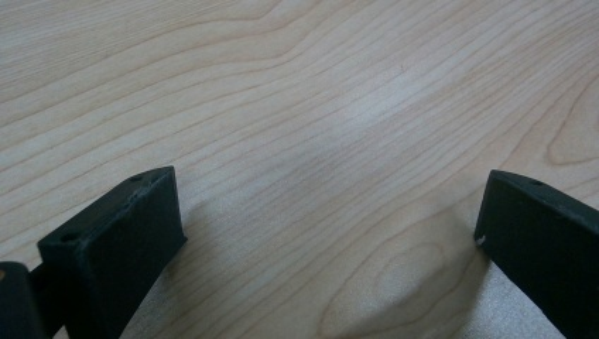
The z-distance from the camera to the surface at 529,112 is 0.117 m.
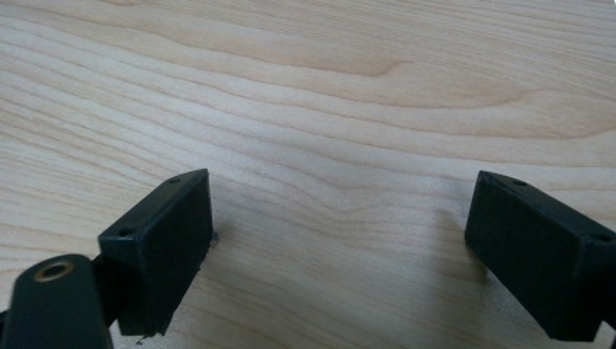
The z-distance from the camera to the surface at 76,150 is 0.116 m.
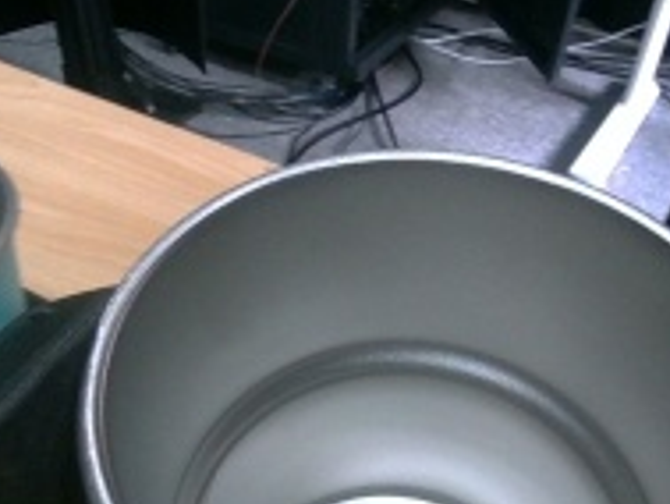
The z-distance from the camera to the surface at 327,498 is 0.124 m.
